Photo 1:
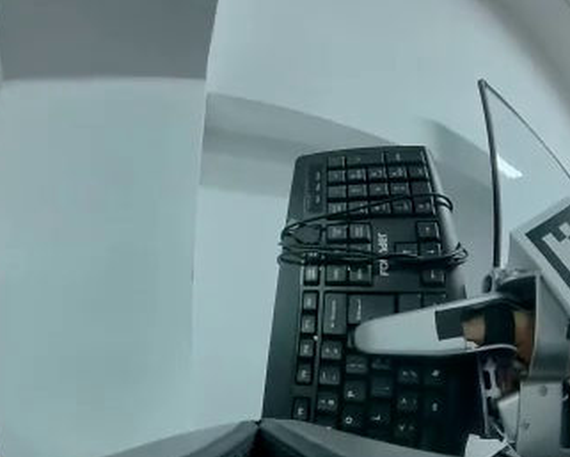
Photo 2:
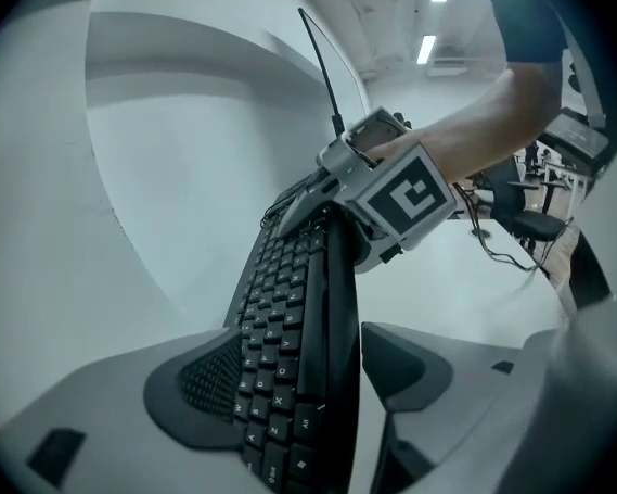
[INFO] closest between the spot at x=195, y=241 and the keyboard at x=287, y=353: The keyboard at x=287, y=353.
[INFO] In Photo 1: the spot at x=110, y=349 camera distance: 0.360 metres.
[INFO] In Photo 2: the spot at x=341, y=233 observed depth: 0.150 metres.
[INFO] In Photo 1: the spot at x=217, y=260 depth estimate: 0.642 metres.
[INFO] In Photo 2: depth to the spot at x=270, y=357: 0.100 metres.
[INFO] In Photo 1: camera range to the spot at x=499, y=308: 0.146 metres.
